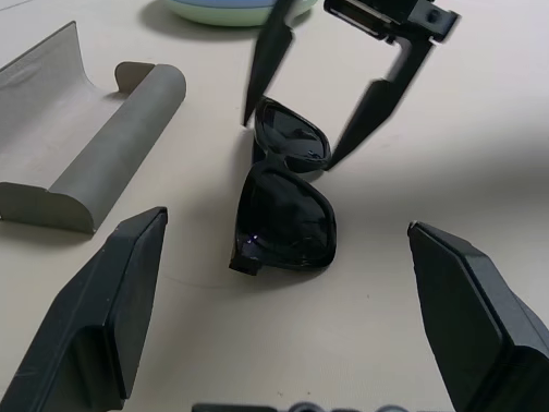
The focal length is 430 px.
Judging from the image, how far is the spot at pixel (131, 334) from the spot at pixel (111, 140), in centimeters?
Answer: roughly 18.4cm
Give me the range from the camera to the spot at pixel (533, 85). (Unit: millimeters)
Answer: The camera is 376mm from the spot at pixel (533, 85).
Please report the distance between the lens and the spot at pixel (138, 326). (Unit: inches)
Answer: About 3.9in.
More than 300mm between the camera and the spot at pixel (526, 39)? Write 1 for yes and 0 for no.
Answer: 1
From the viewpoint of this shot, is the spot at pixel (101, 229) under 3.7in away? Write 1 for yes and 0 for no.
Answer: 0
